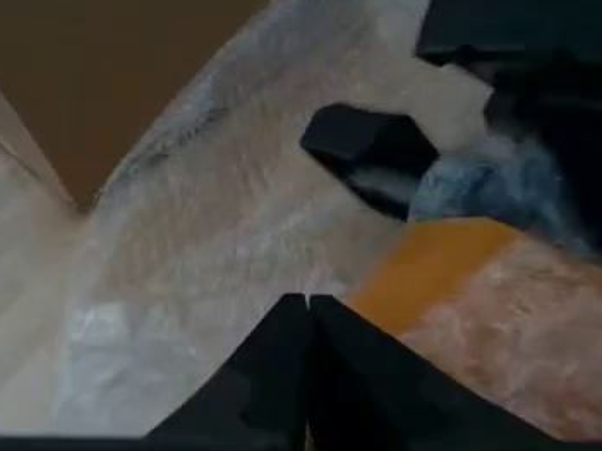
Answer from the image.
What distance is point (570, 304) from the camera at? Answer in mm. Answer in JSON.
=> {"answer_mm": 98}
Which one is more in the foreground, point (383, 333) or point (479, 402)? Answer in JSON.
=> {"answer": "point (479, 402)"}
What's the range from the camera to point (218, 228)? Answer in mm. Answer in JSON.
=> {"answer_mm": 249}
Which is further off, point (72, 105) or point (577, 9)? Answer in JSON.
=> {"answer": "point (72, 105)"}
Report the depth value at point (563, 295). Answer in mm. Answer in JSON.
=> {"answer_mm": 99}
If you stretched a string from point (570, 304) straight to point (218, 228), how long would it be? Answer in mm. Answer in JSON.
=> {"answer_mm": 173}
